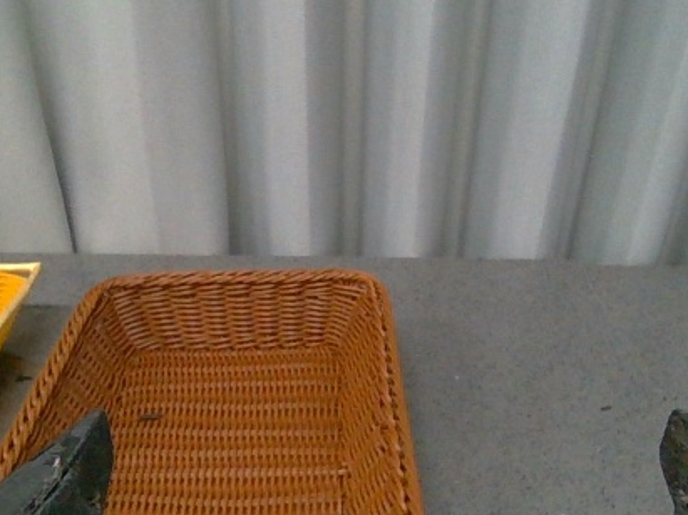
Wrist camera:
Of the two, point (x=685, y=351) and point (x=149, y=433), the one nearest the camera is point (x=149, y=433).
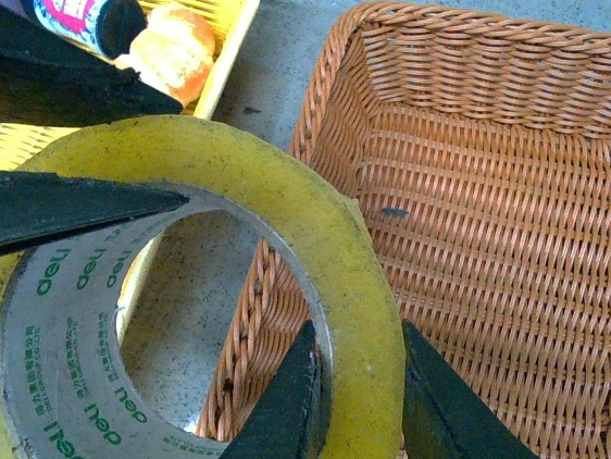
Of the two, point (x=441, y=269) and point (x=53, y=121), the one nearest the camera is point (x=53, y=121).
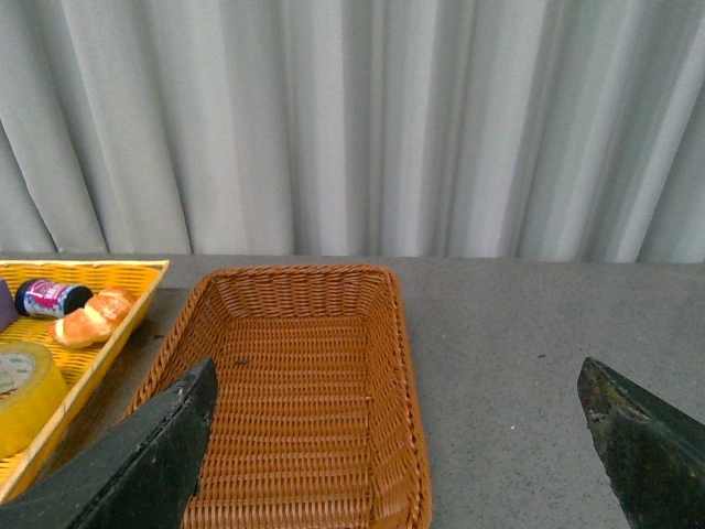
Of the two, point (x=33, y=483) and point (x=187, y=22), the one nearest the camera is point (x=33, y=483).
